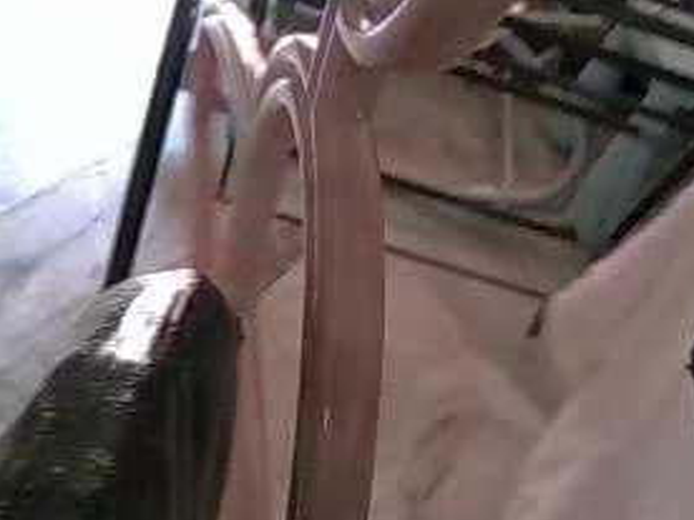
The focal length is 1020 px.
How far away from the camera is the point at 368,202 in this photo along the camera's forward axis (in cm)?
13.6

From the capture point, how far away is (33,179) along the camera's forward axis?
4.210 feet

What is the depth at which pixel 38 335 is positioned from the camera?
3.603 ft

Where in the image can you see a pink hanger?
[333, 450]

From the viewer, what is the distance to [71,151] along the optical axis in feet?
4.400

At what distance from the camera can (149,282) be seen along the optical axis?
3.78 inches

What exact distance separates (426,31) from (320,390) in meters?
0.044

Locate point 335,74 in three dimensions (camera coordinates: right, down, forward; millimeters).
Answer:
(-2, -25, 141)

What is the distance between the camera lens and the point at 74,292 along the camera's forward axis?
1.157m

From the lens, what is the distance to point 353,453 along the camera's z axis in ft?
0.404

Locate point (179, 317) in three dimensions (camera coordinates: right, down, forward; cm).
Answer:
(-1.4, 0.5, 8.6)

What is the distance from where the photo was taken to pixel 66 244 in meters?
1.211
